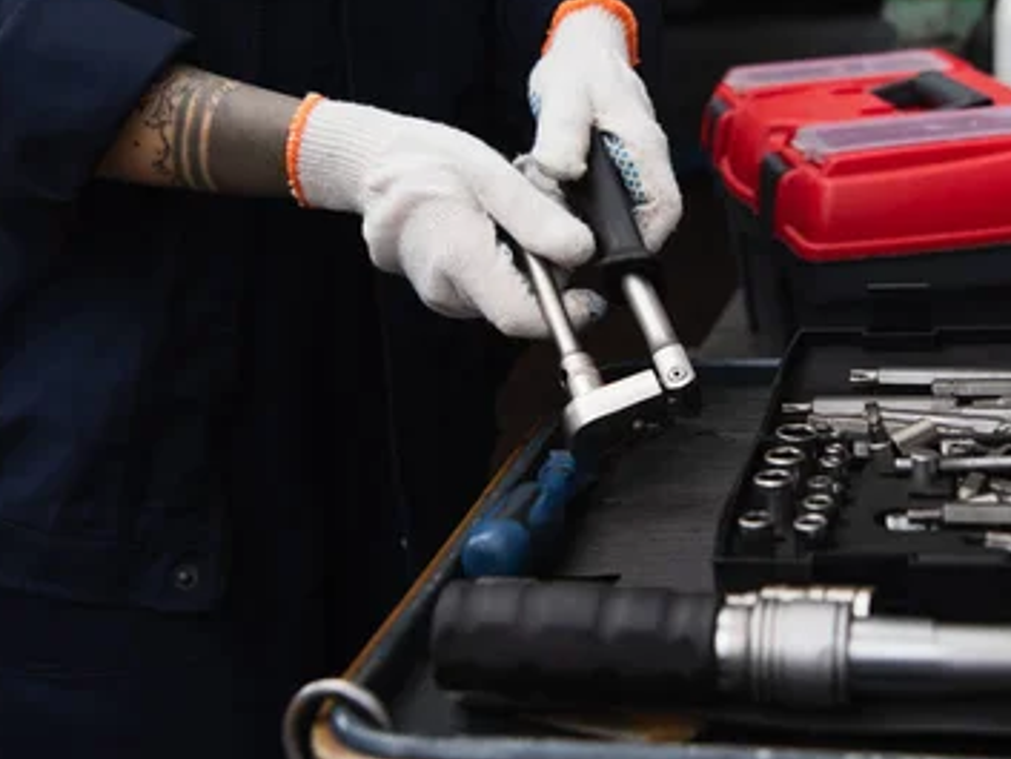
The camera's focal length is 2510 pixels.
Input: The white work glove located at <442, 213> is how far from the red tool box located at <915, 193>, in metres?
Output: approx. 0.36 m
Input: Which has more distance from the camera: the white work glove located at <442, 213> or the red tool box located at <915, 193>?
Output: the red tool box
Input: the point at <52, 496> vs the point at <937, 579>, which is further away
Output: the point at <52, 496>
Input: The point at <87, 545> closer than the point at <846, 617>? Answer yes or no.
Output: no
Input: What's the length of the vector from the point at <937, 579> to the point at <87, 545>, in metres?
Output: approx. 0.58 m
